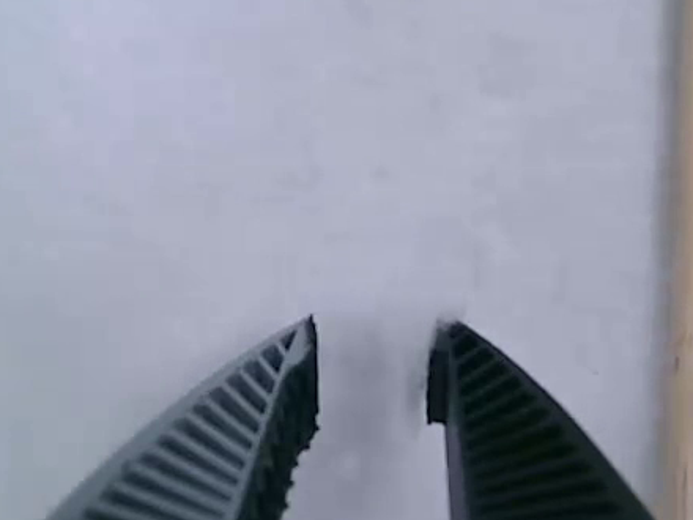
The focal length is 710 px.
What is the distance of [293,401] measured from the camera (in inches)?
4.58

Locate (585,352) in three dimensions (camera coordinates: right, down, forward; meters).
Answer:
(0.048, 0.019, 0.144)

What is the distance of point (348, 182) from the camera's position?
0.136m

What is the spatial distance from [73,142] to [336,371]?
6.9 cm

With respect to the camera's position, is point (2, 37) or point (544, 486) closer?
point (544, 486)

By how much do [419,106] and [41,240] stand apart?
0.258 ft

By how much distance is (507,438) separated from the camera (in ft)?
0.331

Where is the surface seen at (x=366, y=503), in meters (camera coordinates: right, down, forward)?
(0.004, 0.052, 0.157)

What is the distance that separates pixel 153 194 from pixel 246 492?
67 mm

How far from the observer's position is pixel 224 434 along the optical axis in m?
0.101

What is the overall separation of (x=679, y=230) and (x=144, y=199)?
0.103 metres

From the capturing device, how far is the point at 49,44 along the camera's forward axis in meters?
0.130

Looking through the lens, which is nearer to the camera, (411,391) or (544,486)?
(544,486)

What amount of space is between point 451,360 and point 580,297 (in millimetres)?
36

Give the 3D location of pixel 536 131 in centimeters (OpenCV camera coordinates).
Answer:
(3.6, -2.4, 13.1)

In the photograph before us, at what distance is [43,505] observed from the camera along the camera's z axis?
16.1 cm

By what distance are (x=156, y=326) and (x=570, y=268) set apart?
0.084 m

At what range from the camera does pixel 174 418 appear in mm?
103

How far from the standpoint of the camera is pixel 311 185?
137 millimetres

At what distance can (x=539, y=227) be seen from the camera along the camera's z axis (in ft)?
0.449

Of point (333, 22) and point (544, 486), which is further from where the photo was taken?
point (333, 22)
